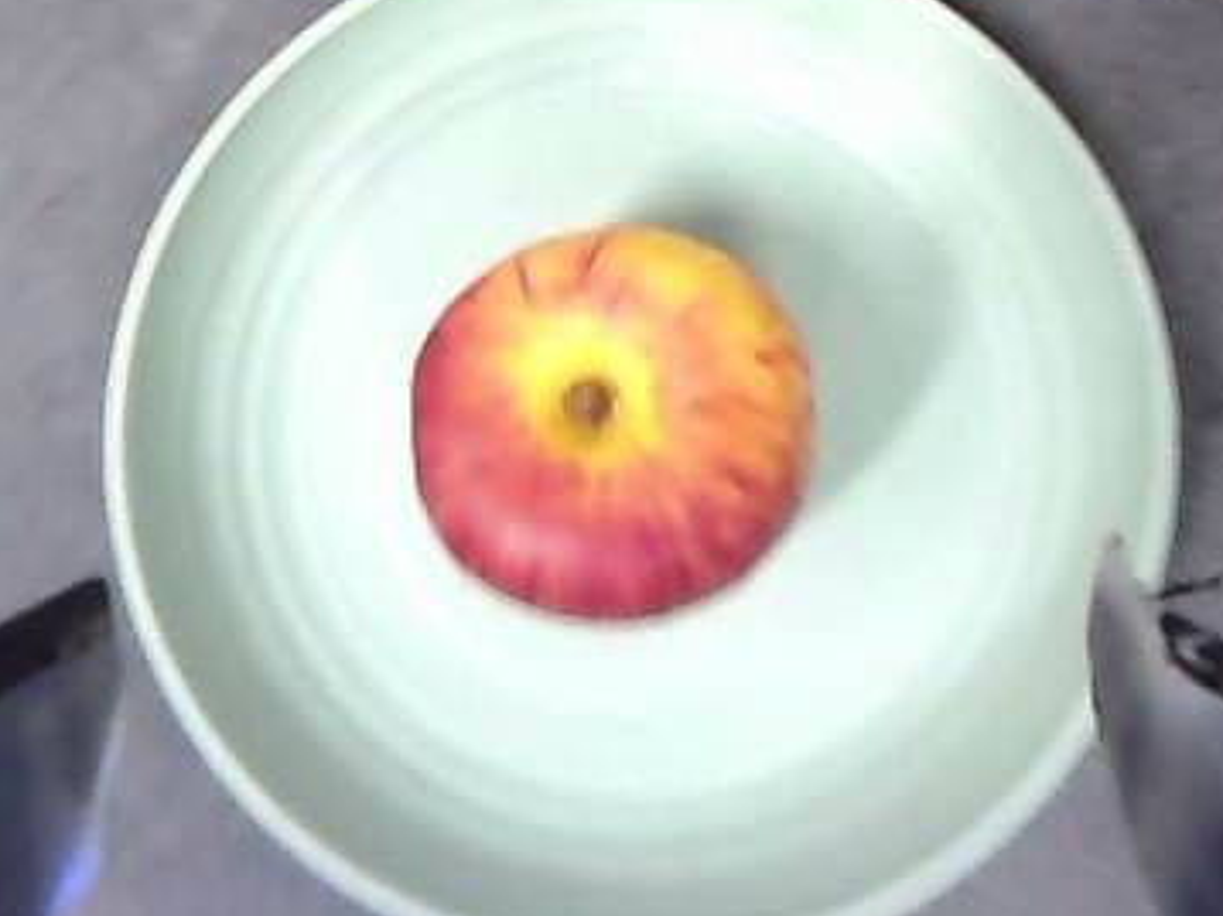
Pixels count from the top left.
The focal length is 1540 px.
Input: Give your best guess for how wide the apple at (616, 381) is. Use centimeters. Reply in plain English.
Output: The apple at (616, 381) has a width of 6.5 cm.
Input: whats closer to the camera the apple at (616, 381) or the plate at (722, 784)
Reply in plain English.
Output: Of the plate at (722, 784) and the apple at (616, 381), the one nearer the lens is the apple.
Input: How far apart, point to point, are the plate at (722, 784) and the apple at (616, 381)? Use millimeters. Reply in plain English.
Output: The Euclidean distance from the plate at (722, 784) to the apple at (616, 381) measures 102 mm.
